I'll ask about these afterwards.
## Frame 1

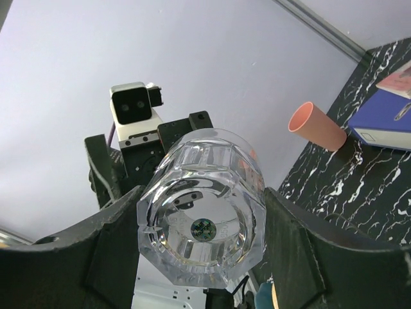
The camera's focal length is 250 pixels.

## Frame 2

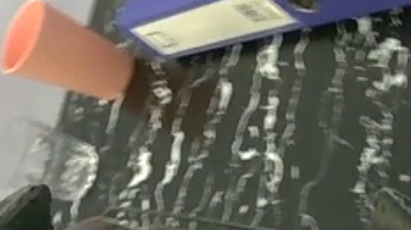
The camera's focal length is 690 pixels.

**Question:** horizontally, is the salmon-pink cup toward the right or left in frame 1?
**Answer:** right

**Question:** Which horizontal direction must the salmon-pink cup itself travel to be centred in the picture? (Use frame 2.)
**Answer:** right

